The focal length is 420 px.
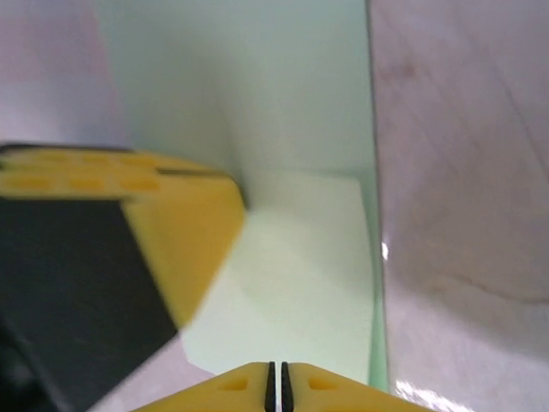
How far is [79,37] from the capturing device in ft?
0.477

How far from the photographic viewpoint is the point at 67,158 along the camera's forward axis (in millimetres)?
116

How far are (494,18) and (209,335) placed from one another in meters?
0.140

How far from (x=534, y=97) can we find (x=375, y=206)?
39mm

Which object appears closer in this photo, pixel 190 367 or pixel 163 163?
pixel 163 163

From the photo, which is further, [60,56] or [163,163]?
[60,56]

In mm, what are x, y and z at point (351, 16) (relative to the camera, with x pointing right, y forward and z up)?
(16, 87, 39)

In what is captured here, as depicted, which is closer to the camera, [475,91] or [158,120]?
[475,91]

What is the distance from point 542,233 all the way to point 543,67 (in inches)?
1.19

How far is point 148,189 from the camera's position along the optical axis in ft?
0.321

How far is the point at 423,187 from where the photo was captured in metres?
0.090

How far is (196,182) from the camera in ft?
0.354

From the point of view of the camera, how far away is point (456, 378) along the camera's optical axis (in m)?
0.101

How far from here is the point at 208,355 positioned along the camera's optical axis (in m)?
0.170

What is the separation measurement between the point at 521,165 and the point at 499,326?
37 millimetres

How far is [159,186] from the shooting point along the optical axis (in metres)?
0.101

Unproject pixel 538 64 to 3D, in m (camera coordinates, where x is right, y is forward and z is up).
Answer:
(0.044, 0.070, 0.024)

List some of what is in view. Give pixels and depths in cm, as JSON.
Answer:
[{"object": "sheet", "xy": [287, 110], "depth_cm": 10.4}]
